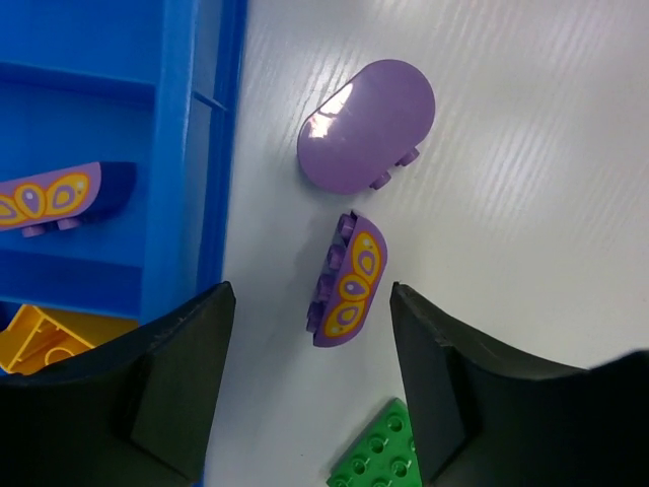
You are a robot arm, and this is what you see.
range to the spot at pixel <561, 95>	193 millimeters
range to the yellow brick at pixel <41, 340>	163 millimeters
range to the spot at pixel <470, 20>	185 millimeters
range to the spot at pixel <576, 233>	206 millimeters
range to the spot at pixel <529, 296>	212 millimeters
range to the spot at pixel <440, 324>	101 millimeters
